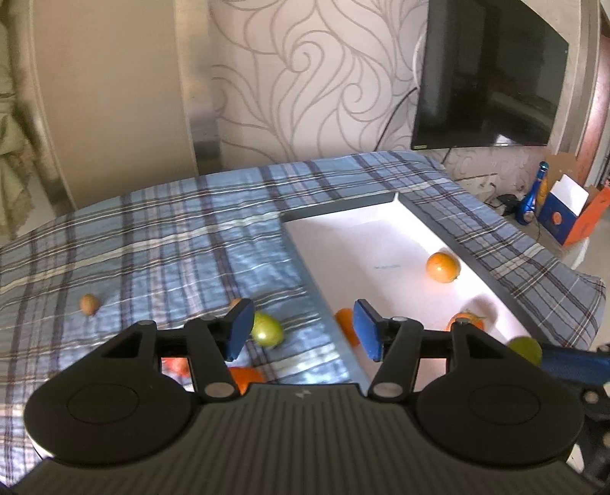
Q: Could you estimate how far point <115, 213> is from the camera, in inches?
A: 14.3 in
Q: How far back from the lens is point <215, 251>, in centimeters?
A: 33.9 cm
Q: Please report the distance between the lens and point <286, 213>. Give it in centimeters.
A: 33.3 cm
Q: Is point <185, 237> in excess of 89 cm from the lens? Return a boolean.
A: false
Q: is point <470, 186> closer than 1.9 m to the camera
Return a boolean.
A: true
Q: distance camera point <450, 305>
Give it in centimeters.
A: 26.9 cm
